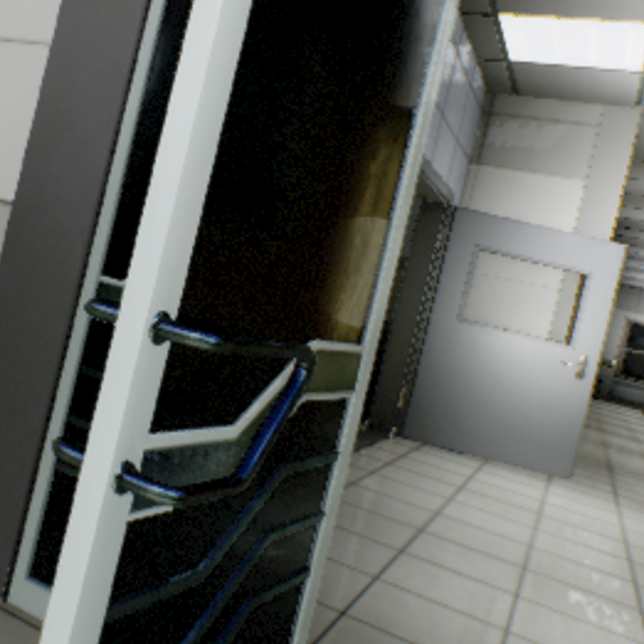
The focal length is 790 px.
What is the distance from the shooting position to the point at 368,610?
302 cm

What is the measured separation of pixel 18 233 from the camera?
2.21m

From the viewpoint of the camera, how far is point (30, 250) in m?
2.19

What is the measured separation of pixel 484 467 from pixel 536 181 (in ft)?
8.72

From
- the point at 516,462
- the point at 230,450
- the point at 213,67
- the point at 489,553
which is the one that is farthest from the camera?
the point at 516,462

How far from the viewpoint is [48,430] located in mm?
2185

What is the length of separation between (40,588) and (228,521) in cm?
98

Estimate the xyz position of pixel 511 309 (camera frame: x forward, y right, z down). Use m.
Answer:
(7.69, 1.65, -0.15)

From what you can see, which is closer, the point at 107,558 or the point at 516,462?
the point at 107,558

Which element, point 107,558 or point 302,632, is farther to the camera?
point 302,632

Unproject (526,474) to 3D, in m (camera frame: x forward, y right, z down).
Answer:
(7.15, 1.61, 1.23)

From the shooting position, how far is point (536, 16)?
571cm

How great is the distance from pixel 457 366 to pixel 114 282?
17.2 feet

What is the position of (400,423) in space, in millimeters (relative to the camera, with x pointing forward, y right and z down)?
(7142, 607, 838)

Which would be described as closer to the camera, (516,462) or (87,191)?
(87,191)

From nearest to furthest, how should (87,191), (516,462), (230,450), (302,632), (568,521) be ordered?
(230,450) < (302,632) < (87,191) < (568,521) < (516,462)

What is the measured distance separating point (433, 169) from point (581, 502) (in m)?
2.74

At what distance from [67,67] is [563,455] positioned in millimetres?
6053

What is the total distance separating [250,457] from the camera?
1.27m

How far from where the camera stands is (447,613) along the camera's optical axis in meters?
3.25

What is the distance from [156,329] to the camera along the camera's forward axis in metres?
1.08

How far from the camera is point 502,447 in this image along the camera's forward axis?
721 centimetres

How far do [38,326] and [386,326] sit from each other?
18.2 feet
